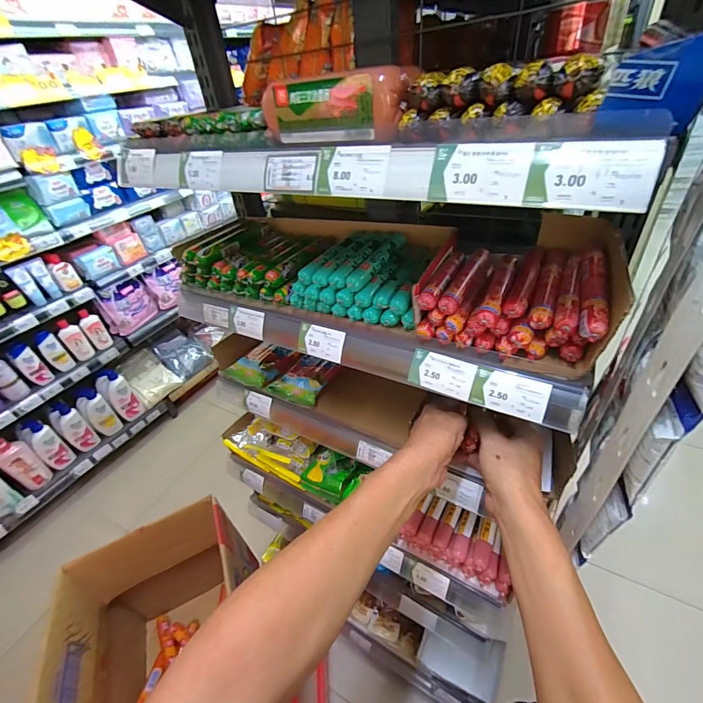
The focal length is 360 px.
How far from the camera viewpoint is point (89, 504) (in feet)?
4.321

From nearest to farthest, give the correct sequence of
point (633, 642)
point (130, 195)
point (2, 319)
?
point (633, 642) < point (2, 319) < point (130, 195)

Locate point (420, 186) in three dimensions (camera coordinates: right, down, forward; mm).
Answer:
(55, -132, 288)

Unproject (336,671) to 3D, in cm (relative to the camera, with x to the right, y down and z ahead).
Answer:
(-3.6, 77.7, 87.2)

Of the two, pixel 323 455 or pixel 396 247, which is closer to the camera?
pixel 396 247

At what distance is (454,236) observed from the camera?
501 millimetres

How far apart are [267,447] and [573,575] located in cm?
55.3

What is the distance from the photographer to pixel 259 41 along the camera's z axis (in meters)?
0.514

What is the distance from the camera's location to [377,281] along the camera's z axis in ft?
1.514

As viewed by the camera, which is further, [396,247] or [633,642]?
[633,642]

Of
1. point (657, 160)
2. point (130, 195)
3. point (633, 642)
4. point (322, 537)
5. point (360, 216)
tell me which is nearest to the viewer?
point (657, 160)

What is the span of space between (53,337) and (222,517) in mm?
1024

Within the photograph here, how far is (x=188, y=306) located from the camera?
0.611 metres

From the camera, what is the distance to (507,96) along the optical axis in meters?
0.252

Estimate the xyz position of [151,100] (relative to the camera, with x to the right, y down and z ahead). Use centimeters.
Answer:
(-75.0, -94.4, 134.9)

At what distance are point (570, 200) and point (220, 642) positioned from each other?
0.377 meters

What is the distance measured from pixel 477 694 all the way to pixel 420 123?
1.035 metres

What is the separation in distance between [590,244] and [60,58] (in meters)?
1.624

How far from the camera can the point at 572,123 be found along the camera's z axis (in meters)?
0.237

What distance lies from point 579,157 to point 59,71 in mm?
1600

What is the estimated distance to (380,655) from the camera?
0.844 m

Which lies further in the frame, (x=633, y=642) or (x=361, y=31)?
(x=633, y=642)

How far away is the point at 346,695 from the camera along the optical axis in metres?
0.845
